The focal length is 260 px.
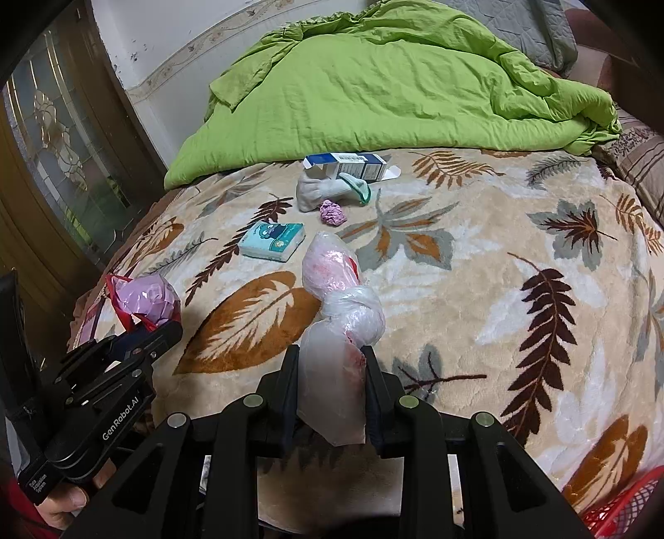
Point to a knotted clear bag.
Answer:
[336,299]

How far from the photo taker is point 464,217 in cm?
25.2

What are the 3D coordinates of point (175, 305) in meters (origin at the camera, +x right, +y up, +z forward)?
(-0.118, -0.015, 0.172)

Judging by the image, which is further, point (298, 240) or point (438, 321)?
point (298, 240)

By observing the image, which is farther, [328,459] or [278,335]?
[278,335]

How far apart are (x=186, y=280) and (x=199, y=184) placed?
431 millimetres

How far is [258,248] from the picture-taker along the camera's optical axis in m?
0.30

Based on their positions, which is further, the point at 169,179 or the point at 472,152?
the point at 169,179

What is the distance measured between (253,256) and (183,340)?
0.441 ft

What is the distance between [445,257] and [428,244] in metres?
0.03

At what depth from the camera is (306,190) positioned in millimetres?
324

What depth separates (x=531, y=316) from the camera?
0.513 feet

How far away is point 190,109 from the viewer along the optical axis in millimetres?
805

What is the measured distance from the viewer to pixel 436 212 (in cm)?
27.5

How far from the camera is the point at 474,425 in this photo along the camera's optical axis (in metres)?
0.06

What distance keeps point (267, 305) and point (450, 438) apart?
213 mm

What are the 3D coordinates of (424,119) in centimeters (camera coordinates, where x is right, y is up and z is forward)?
(19.6, 34.0, 41.0)

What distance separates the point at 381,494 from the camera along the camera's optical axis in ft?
0.39
